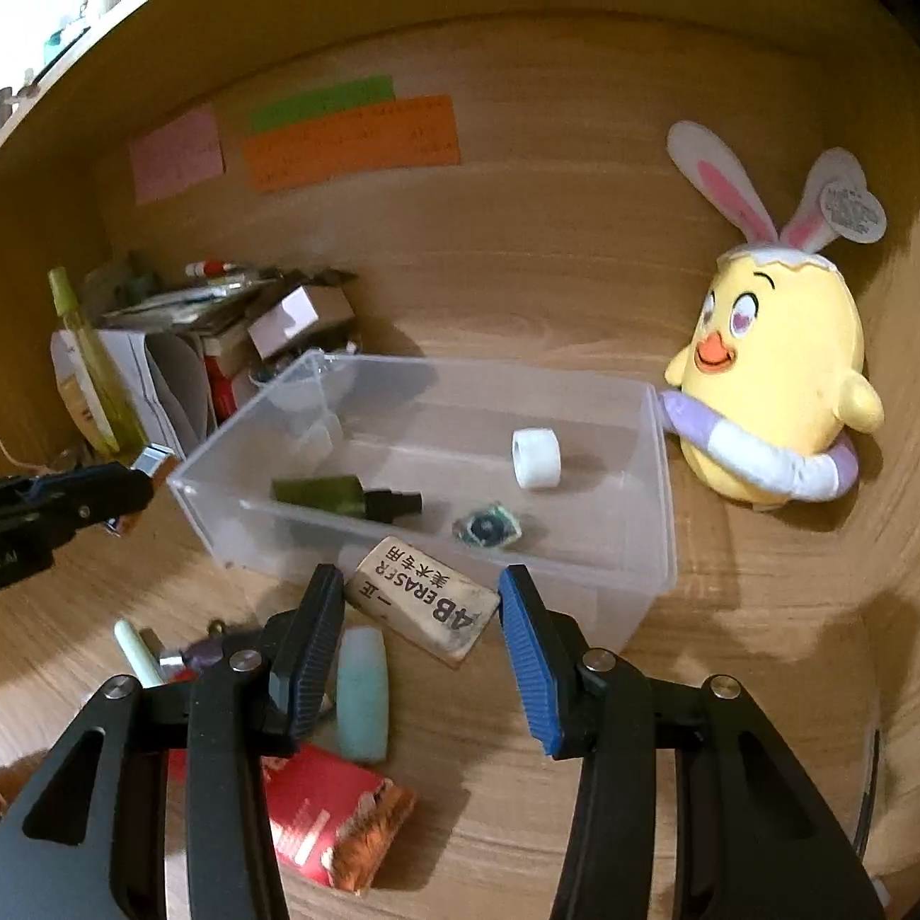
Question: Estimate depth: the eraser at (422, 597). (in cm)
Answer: 11.5

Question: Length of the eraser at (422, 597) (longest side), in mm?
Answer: 39

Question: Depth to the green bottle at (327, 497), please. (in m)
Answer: 0.243

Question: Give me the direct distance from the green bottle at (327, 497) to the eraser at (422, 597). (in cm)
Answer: 14.0

